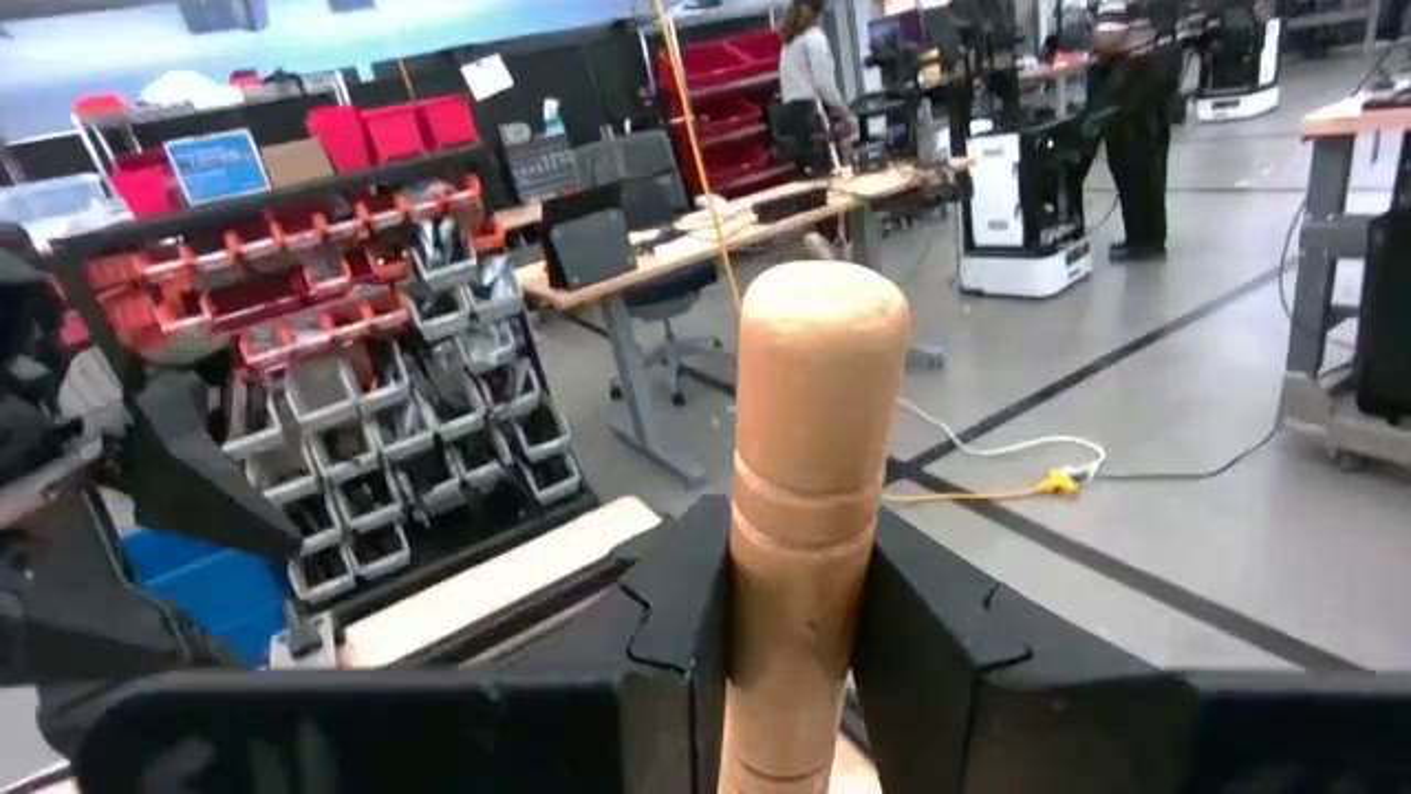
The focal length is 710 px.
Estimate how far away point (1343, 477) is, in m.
1.795
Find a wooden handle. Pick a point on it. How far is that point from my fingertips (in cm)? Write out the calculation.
Where the fingertips would meet: at (778, 520), depth ~ 10.9 cm
Wooden handle: at (825, 316), depth ~ 6.9 cm
Forward = object depth - fingertip depth = 6.9 - 10.9 = -4.0 cm
Right of the fingertips ~ 0.1 cm
Down from the fingertips ~ -2.7 cm
Total distance = sqrt(forward**2 + right**2 + down**2) = sqrt((-4.0)**2 + 0.1**2 + (-2.7)**2) = 4.8 cm
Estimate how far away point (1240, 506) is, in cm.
178.7
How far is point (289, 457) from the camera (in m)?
1.888
